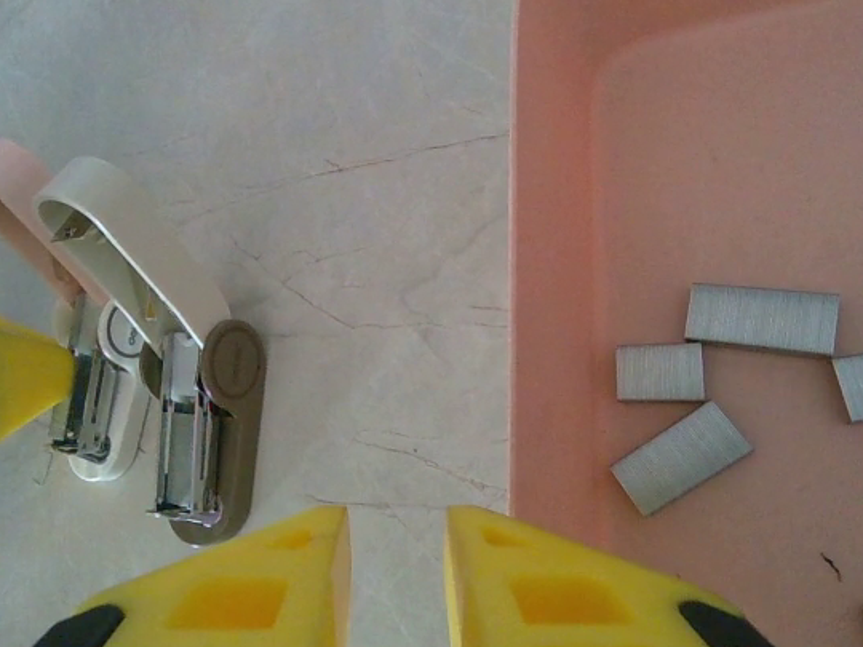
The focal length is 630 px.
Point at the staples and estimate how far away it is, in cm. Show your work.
Pixel: (759, 317)
Opposite edges: (759, 349), (765, 289)
Size in pixels = √((765 − 759)² + (349 − 289)²) = 60 px
Physical size ≈ 1.3 cm
Depth = focal length × physical size / size in pixels = 630 × 1.3 / 60 = 13.7 cm
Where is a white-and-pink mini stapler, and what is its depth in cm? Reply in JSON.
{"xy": [0, 181], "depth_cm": 16.6}
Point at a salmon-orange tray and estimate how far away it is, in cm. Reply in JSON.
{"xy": [552, 237], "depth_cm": 12.9}
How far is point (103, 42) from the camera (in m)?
0.274
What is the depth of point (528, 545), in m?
0.076
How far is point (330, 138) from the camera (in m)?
0.201
